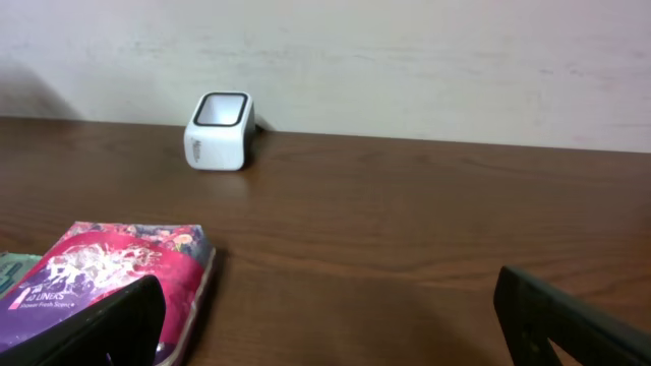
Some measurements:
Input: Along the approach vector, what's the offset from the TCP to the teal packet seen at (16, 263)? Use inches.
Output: 6.0 inches.
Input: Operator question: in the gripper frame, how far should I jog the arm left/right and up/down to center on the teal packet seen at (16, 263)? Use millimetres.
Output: 263 millimetres left, then 110 millimetres down.
